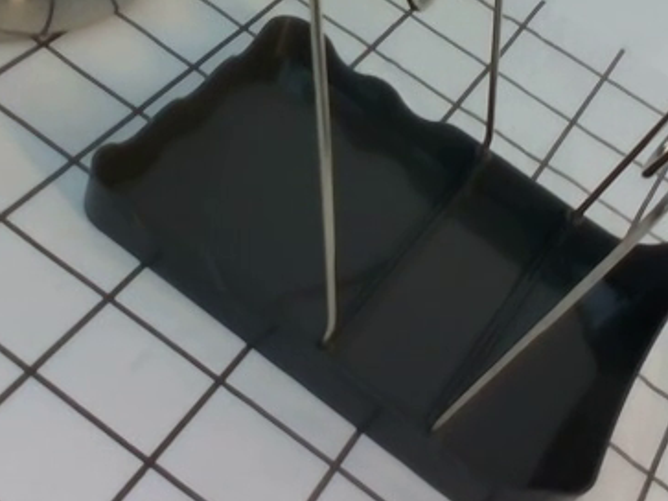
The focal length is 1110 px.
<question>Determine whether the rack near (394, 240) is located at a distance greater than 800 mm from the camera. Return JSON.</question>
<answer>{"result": false}</answer>
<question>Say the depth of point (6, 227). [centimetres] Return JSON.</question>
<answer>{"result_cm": 39.9}</answer>
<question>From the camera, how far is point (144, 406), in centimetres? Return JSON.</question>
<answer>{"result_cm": 37.3}</answer>
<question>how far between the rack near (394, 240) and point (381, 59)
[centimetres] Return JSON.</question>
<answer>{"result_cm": 10.8}</answer>
